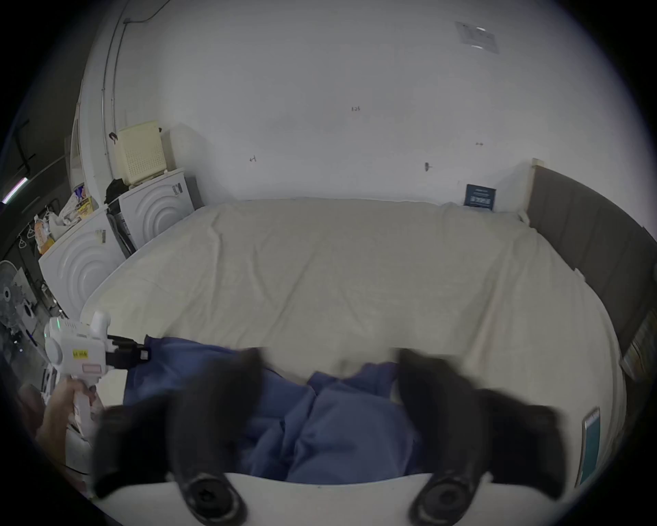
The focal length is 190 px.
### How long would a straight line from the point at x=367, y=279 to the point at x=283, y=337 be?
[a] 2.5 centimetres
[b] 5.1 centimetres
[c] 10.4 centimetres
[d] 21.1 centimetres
[d]

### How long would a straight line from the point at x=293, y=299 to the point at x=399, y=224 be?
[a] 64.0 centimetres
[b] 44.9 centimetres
[b]

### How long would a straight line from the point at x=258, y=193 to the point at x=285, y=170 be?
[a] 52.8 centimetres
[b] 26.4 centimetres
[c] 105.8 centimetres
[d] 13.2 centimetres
[b]

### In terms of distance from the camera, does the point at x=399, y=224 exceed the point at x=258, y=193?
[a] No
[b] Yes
[a]

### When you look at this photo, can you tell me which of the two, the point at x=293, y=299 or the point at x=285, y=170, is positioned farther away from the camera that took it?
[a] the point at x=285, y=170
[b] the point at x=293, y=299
[a]

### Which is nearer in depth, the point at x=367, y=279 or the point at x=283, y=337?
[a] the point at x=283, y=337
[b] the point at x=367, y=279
[a]

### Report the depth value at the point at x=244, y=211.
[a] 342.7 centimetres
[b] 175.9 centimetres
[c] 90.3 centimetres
[c]

